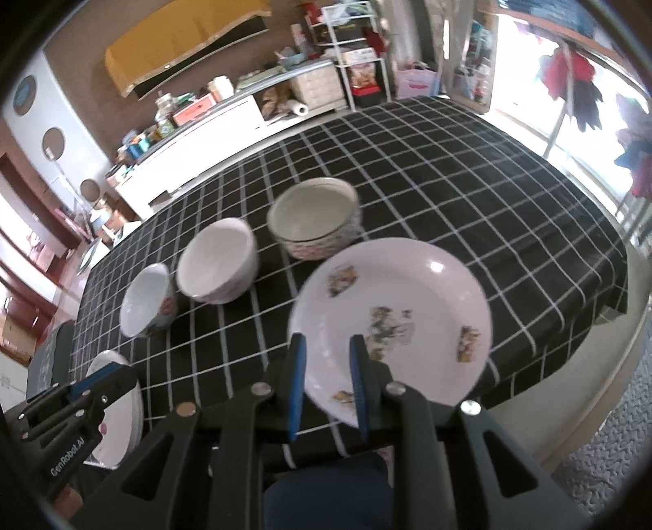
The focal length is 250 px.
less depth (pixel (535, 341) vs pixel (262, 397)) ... Pixel (262, 397).
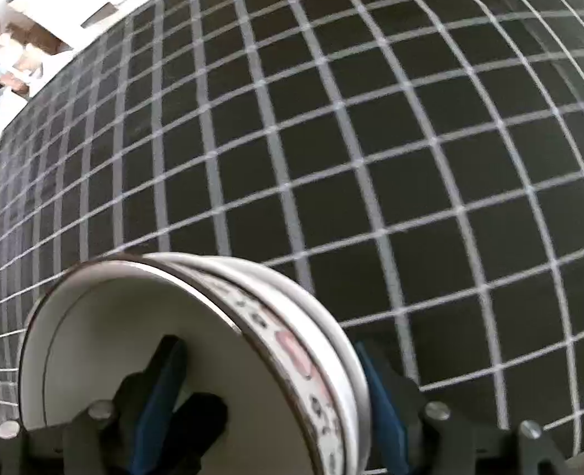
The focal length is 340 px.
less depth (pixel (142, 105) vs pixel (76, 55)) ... Pixel (142, 105).
